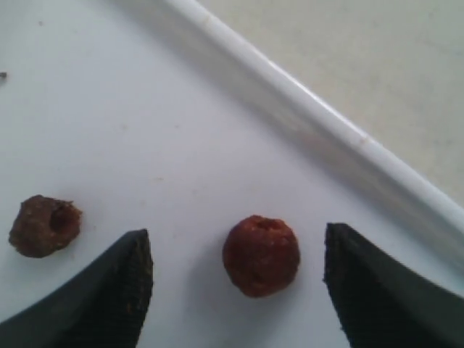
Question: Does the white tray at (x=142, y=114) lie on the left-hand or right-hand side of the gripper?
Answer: Confirmed: left.

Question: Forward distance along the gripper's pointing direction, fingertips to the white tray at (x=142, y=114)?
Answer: Something like 4 centimetres.

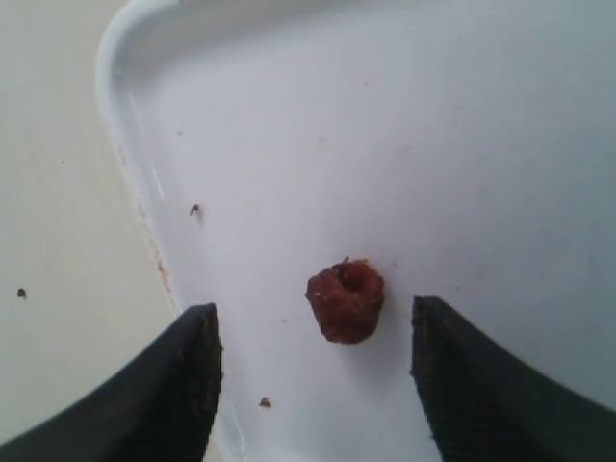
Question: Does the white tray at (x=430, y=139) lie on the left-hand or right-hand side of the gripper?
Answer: Confirmed: right.

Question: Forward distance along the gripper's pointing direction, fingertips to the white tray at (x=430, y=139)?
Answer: Something like 3 centimetres.

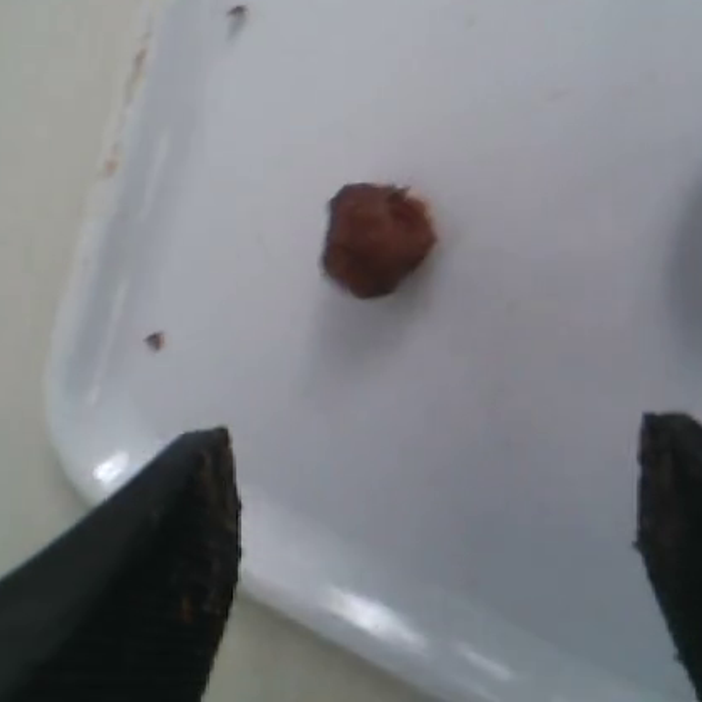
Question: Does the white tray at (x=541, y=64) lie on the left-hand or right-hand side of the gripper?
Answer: Confirmed: right.

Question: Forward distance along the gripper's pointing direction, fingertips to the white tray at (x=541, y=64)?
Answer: Something like 8 centimetres.

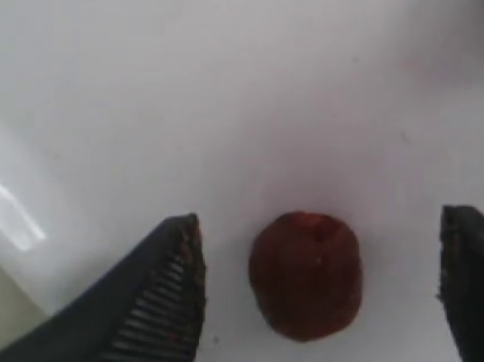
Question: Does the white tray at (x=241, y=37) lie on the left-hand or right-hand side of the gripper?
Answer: Confirmed: left.

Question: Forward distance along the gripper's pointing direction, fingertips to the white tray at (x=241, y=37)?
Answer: Something like 2 centimetres.

